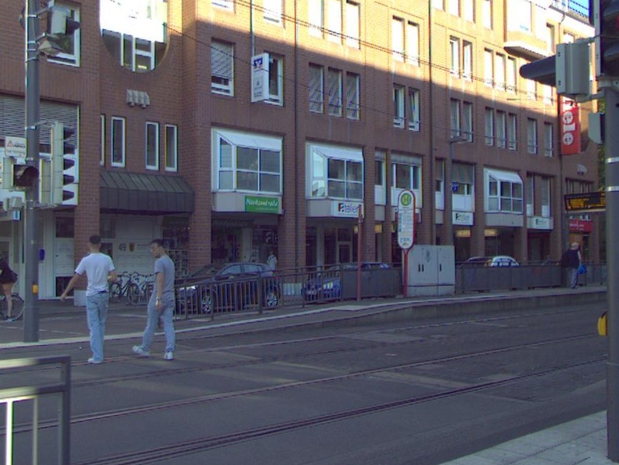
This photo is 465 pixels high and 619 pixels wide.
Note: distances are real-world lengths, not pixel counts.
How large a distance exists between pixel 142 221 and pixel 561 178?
3184cm

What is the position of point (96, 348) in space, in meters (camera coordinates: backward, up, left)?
(-9.50, -1.57, 2.98)

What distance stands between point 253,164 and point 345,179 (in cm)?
659

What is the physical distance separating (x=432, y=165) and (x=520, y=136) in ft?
30.6

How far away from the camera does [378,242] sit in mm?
34864

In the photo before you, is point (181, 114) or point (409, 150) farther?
point (409, 150)

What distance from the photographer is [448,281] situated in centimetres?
2113

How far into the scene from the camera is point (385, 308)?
1603 centimetres

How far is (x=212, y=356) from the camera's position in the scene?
10.1 meters

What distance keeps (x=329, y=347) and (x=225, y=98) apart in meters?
17.9

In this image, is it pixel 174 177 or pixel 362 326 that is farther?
pixel 174 177

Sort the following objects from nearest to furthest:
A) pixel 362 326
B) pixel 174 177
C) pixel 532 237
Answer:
pixel 362 326
pixel 174 177
pixel 532 237

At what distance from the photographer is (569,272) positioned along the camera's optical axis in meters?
25.7

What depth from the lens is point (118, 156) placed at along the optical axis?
25.3m

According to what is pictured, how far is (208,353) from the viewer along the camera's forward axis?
403 inches

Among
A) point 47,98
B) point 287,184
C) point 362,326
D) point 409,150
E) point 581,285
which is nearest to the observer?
point 362,326

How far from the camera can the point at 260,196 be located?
27.7 m

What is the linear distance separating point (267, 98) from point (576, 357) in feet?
69.5

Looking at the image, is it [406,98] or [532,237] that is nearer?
[406,98]

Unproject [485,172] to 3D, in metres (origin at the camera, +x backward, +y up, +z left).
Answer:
(-41.37, 3.24, -9.87)

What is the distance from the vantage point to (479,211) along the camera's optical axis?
41.2 m

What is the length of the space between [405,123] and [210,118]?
1331 cm

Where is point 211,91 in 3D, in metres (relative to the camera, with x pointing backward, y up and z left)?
(-26.94, 5.26, 3.81)
